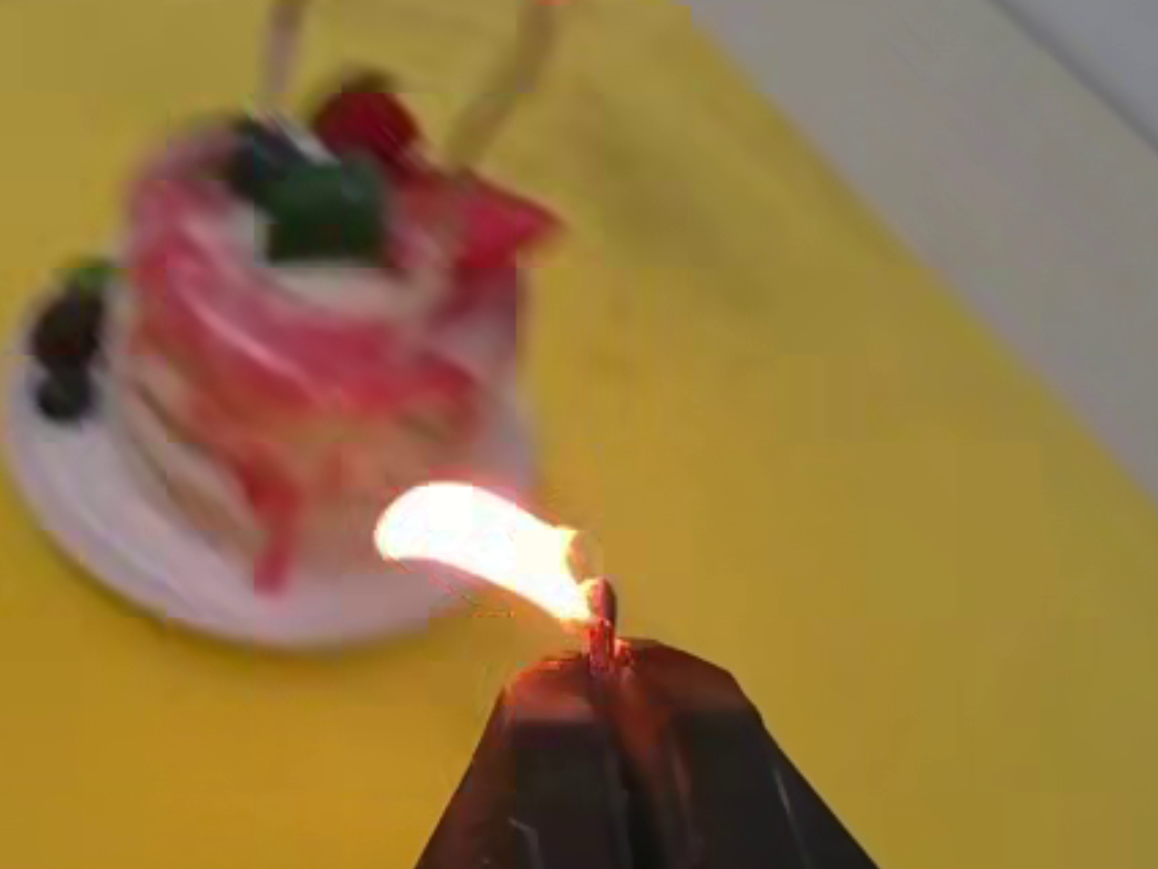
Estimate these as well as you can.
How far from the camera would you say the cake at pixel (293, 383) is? about 18.9 cm
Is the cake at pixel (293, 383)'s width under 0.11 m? yes
